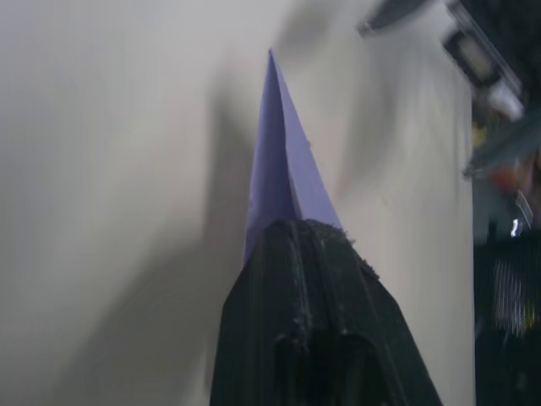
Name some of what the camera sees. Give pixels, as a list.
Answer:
- paper [284,178]

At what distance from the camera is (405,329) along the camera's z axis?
2.44 inches

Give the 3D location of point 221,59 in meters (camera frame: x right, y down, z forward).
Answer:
(-0.022, -0.064, 0.149)

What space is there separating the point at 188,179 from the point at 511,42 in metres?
0.156

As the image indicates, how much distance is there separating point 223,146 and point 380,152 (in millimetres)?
122

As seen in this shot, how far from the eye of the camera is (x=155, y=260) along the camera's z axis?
10.4cm

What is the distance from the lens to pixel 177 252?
109mm

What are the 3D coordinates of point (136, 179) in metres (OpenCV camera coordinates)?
(-0.044, -0.007, 0.108)

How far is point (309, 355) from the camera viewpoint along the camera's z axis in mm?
56

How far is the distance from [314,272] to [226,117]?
0.314 ft

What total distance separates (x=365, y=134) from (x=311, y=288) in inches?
6.61

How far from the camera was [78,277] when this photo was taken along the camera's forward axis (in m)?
0.090

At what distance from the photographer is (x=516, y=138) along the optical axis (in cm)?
14.2

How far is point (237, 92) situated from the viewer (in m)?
0.149

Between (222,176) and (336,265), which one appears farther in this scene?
(222,176)

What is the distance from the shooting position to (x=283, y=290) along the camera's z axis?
6.0cm

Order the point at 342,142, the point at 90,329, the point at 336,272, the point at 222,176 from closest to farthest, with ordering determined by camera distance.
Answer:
the point at 336,272, the point at 90,329, the point at 222,176, the point at 342,142

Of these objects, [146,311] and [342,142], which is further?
[342,142]
